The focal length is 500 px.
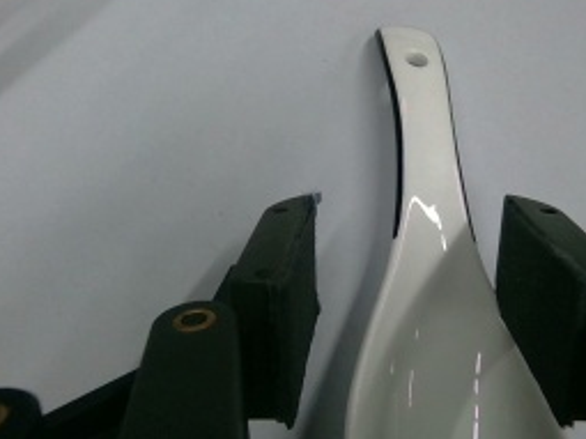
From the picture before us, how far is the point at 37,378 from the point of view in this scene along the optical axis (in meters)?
0.111

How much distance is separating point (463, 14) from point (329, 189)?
0.072 meters

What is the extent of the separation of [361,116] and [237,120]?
3.3cm

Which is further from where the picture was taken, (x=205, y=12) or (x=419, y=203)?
(x=205, y=12)

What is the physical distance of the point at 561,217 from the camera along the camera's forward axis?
8.0 centimetres

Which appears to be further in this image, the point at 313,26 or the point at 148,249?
the point at 313,26

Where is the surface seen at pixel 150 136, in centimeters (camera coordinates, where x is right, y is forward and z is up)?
(-3.5, 13.1, 2.1)

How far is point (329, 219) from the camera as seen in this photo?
12.2cm

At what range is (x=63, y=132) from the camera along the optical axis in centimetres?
13.2

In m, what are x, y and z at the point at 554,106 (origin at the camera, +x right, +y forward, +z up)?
(0.075, 0.133, 0.032)

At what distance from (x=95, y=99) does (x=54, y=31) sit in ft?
0.086

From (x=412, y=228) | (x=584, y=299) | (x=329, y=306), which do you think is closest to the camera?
(x=584, y=299)

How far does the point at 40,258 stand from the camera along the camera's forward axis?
0.396ft

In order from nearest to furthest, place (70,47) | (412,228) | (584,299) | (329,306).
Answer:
(584,299)
(412,228)
(329,306)
(70,47)

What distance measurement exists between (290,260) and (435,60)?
0.266 feet

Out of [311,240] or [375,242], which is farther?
[375,242]

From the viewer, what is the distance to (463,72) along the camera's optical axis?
0.137 metres

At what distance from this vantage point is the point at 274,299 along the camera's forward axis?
72 mm

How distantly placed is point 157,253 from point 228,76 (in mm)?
51

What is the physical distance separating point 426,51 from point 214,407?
0.110m

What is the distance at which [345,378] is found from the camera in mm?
109

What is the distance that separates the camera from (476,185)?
0.124 m

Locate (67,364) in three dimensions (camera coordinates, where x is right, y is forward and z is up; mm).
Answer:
(-46, 112, -30)
